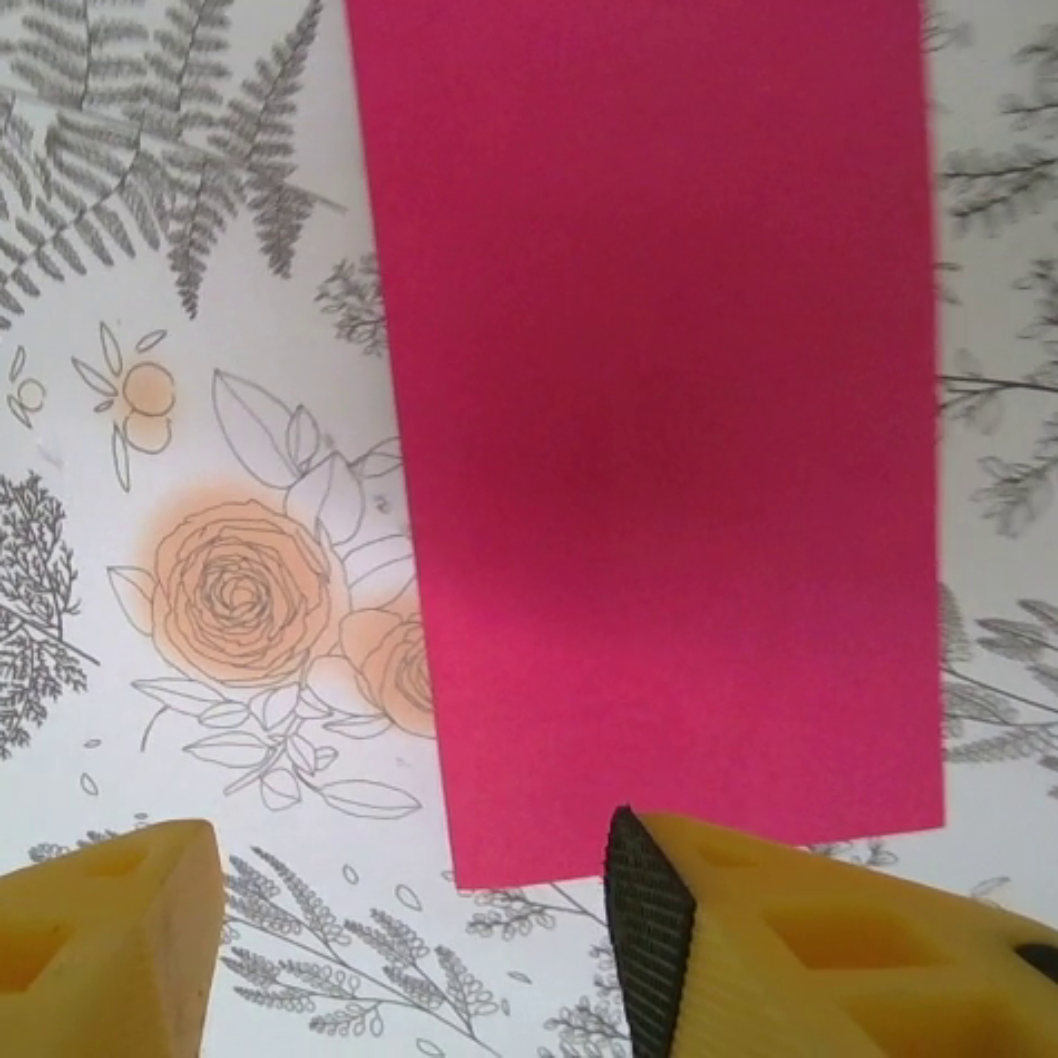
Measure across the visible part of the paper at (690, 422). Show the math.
True size: about 9.5 cm
Edges: (403, 438), (932, 409)
Size in the image = sqrt((932 - 403)^2 + (438 - 409)^2) = 530 px
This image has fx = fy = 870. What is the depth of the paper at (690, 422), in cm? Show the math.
Distance from the camera = focal length * true size / size in the image = 870 * 9.5 / 530 = 15.6 cm
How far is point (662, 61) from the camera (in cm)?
14.8
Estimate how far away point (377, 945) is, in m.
0.186
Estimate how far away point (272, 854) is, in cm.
18.5
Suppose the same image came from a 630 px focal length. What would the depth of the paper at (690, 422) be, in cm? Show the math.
Distance from the camera = focal length * true size / size in the image = 630 * 9.5 / 530 = 11.3 cm
